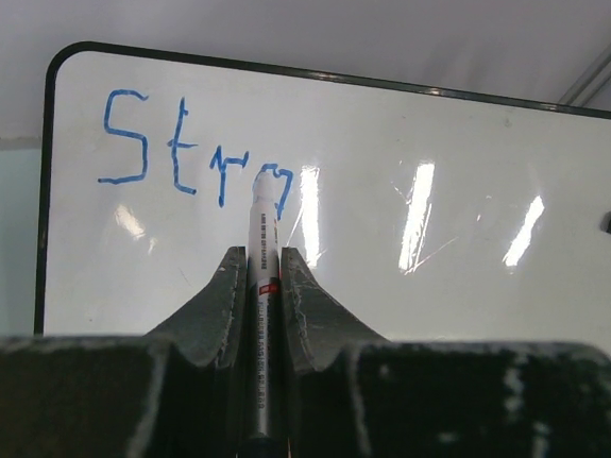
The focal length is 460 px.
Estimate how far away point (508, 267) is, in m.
0.33
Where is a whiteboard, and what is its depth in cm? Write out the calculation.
Position in the image: (453, 194)
Edge pixels: (42, 186), (609, 211)
Span in the image = sqrt((609 - 42)^2 + (211 - 186)^2) = 568 px
Actual span: about 39.2 cm
Distance from the camera = focal length * actual span / span in the image = 460 * 39.2 / 568 = 31.7 cm
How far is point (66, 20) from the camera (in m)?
0.43
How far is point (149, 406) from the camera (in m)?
0.03
